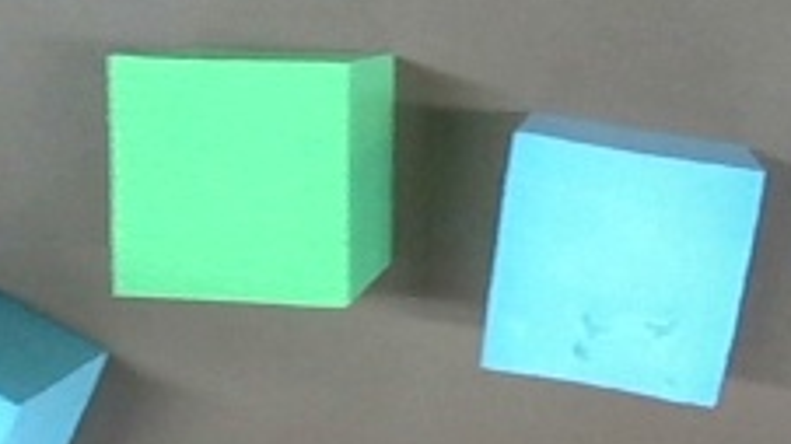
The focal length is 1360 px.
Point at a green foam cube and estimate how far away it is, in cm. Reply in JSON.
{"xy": [257, 173], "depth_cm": 33.2}
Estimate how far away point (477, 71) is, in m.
0.382
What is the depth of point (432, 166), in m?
0.390
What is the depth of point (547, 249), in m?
0.331
